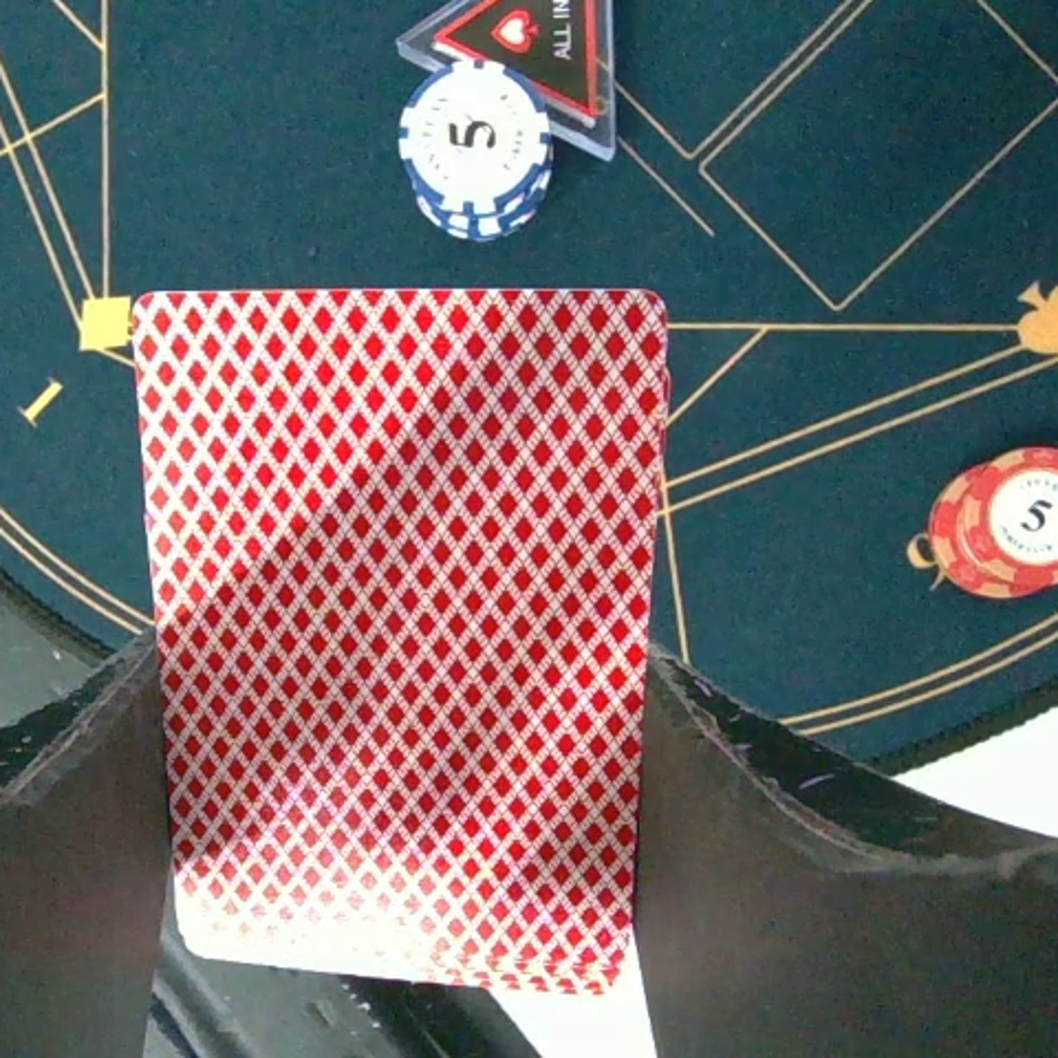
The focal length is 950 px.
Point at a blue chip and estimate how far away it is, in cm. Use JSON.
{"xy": [477, 150], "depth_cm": 25.5}
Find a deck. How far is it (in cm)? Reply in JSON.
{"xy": [406, 486], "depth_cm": 11.4}
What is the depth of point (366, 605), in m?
0.118
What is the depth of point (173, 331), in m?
0.114
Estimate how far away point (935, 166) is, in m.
0.276
